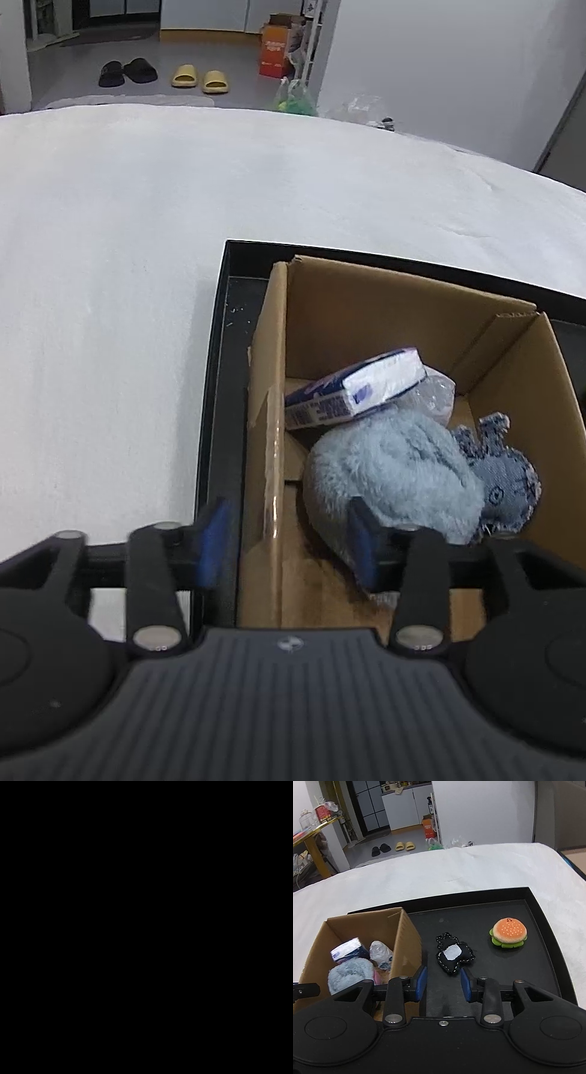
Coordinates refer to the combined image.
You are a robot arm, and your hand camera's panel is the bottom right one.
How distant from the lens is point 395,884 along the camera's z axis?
468 millimetres

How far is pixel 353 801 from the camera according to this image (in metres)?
2.113

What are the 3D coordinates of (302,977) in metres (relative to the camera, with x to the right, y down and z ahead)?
(-0.194, 0.070, 0.171)

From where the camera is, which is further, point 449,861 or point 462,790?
point 462,790

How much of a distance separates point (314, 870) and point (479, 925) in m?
1.537

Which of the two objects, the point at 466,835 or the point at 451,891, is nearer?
the point at 451,891

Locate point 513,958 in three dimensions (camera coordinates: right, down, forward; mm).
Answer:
(120, 50, 251)

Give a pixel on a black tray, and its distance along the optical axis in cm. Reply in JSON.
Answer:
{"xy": [538, 925], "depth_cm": 27.7}

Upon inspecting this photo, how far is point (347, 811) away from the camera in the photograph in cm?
221.6

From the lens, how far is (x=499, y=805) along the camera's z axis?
1.108 m

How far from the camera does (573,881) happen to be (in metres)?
0.346

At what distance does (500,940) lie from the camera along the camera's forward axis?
0.251 meters

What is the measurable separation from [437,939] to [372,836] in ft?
9.980

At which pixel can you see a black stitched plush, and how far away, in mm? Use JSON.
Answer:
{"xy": [453, 956], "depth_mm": 251}

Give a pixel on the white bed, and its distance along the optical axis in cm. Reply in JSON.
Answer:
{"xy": [484, 867], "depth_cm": 45.6}

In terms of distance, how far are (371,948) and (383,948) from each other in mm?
23

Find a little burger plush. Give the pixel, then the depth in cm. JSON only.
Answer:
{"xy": [509, 932], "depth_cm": 24.9}

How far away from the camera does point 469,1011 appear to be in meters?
0.211

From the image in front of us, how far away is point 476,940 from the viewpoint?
286mm

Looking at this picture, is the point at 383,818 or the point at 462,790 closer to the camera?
the point at 462,790

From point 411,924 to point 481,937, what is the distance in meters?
0.127
